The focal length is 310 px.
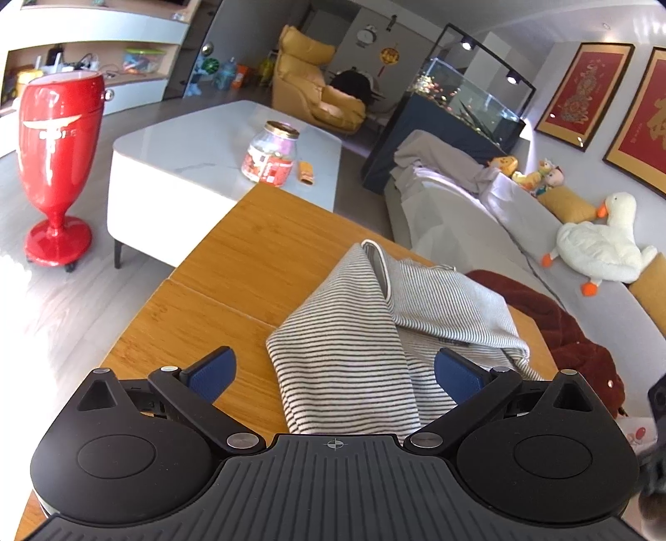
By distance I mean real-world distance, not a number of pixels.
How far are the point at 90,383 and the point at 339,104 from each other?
8.520 feet

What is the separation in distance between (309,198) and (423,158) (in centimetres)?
152.4

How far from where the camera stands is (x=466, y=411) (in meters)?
0.071

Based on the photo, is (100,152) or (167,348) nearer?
(167,348)

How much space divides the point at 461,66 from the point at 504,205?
2696 millimetres

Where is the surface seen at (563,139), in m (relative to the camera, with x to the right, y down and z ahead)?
(1.613, -0.963, 1.588)

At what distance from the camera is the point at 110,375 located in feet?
0.249

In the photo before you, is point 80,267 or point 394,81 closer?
point 80,267

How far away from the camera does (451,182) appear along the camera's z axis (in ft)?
6.125

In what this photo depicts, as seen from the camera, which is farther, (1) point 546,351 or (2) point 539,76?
(2) point 539,76

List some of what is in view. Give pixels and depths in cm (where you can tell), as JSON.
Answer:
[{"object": "wooden table", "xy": [233, 266], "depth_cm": 27.7}, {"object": "striped shirt", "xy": [375, 333], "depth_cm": 23.0}, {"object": "sofa", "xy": [479, 216]}]

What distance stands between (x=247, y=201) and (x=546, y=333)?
66.9 centimetres

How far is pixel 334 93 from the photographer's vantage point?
7.569ft

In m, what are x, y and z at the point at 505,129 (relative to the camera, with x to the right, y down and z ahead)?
(1.452, -1.243, 2.140)

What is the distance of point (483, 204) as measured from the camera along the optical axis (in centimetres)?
191.2

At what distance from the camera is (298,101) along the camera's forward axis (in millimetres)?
1931

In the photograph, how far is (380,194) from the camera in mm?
2415

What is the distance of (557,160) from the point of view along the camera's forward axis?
64.04 inches
